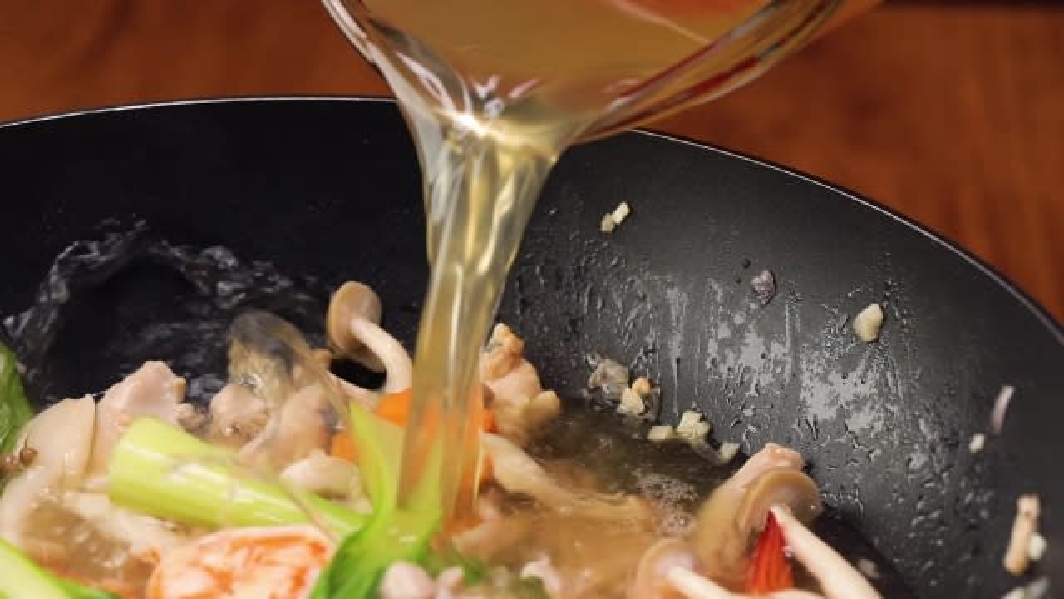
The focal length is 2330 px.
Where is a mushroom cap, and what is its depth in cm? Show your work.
Position in the image: (343, 316)
Opposite edges: (349, 282), (356, 361)
Apparent size = sqrt((356 - 349)^2 + (361 - 282)^2) = 79 px
Real size ≈ 2.0 cm
Depth = focal length * real size / apparent size = 2330 * 2.0 / 79 = 59.0 cm
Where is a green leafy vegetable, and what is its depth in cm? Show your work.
Position in the image: (205, 485)
Opposite edges: (112, 458), (364, 524)
Apparent size = sqrt((364 - 112)^2 + (524 - 458)^2) = 260 px
Real size ≈ 6.1 cm
Depth = focal length * real size / apparent size = 2330 * 6.1 / 260 = 54.7 cm
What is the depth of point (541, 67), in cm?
48.0
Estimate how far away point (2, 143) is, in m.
0.571
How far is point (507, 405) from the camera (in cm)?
56.9
